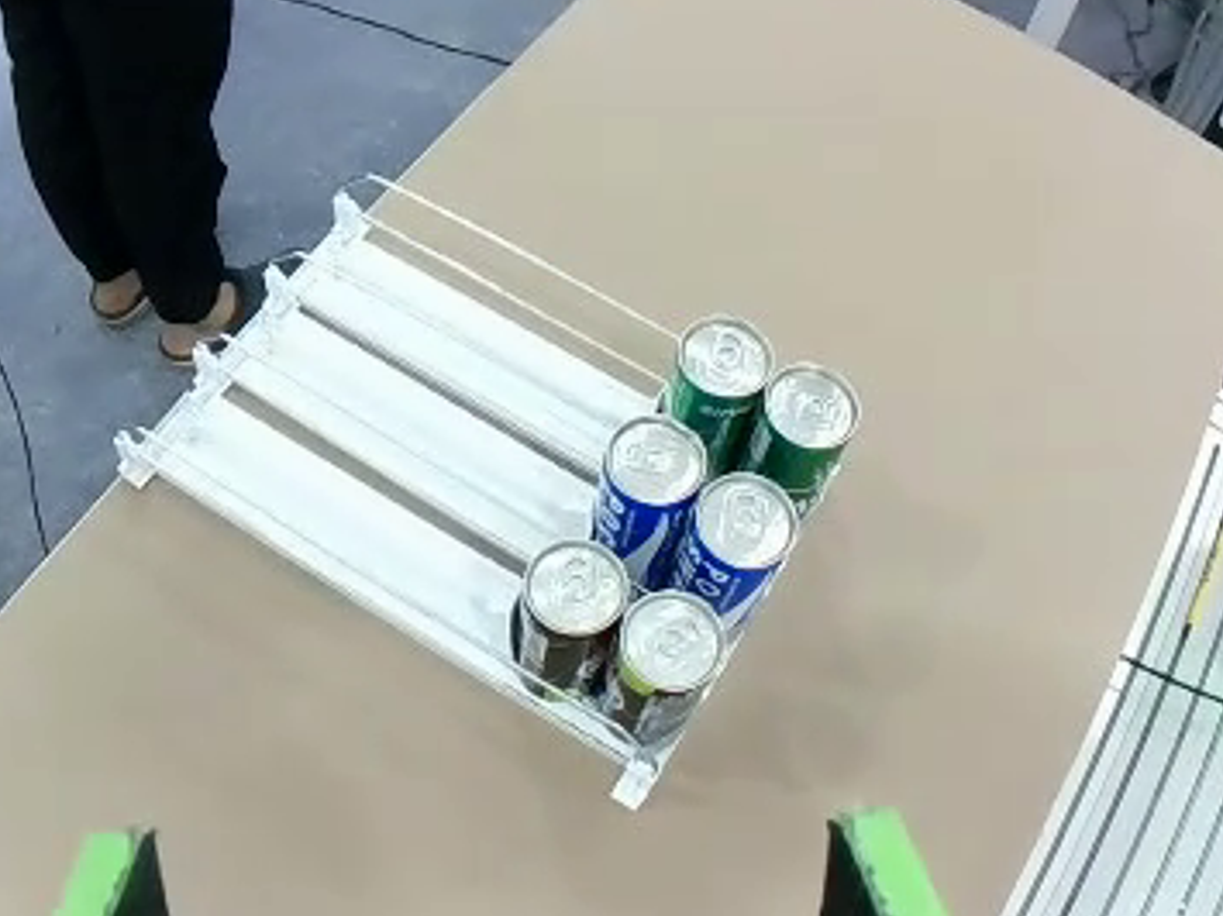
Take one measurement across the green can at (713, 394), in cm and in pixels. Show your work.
Actual size ≈ 5.0 cm
Edges: (668, 382), (758, 407)
Apparent size = sqrt((758 - 668)^2 + (407 - 382)^2) = 93 px
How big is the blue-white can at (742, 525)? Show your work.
Actual size ≈ 6.7 cm
Edges: (699, 594), (770, 484)
Apparent size = sqrt((770 - 699)^2 + (594 - 484)^2) = 131 px
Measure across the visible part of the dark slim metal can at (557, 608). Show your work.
Actual size ≈ 4.9 cm
Edges: (521, 595), (615, 629)
Apparent size = sqrt((615 - 521)^2 + (629 - 595)^2) = 100 px
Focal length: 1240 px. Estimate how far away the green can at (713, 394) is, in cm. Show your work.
Depth = focal length * actual size / apparent size = 1240 * 5.0 / 93 = 66.7 cm
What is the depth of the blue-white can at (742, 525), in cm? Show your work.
Depth = focal length * actual size / apparent size = 1240 * 6.7 / 131 = 63.4 cm
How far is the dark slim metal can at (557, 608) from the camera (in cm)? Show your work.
Depth = focal length * actual size / apparent size = 1240 * 4.9 / 100 = 60.8 cm
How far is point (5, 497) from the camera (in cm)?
174.3
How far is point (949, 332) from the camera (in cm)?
83.2
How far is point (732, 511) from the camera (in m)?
0.606
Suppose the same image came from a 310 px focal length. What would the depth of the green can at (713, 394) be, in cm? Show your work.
Depth = focal length * actual size / apparent size = 310 * 5.0 / 93 = 16.7 cm
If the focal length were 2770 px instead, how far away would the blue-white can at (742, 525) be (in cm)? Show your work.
Depth = focal length * actual size / apparent size = 2770 * 6.7 / 131 = 141.7 cm
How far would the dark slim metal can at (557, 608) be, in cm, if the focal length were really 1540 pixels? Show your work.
Depth = focal length * actual size / apparent size = 1540 * 4.9 / 100 = 75.5 cm
